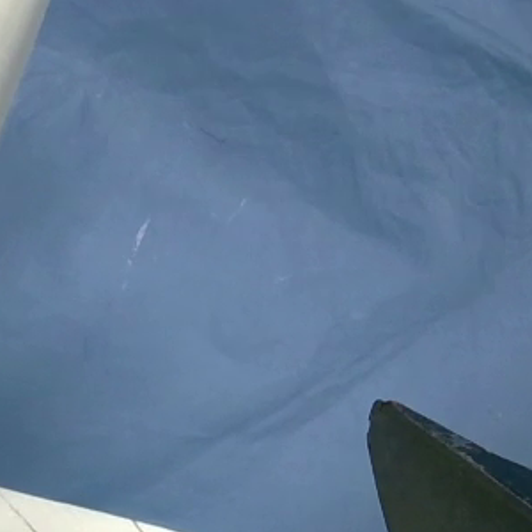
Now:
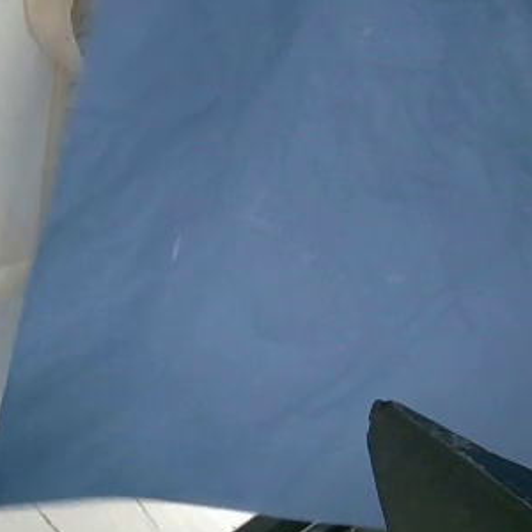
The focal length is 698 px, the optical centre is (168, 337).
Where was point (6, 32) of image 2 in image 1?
[6, 60]
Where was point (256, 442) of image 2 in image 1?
[252, 464]
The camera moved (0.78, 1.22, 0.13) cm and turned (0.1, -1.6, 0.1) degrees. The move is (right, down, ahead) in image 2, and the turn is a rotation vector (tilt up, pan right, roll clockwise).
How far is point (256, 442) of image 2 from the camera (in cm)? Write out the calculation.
In image 1: (252, 464)
Lens distortion: small
Without the rotation = (252, 464) rotated by (-0.1, 1.6, -0.1) degrees = (272, 466)
Parallax in y = 466 − 442 = 24 px
Pixels from centre = 466 − 337 = 129 px
Depth = (focal length × move down − pixels from centre × move ahead) ÷ parallax = (698 × 1.22 − 129 × 0.13) ÷ 24 = (851.56 − 16.77) ÷ 24 = 834.79 ÷ 24 = 34.8 cm
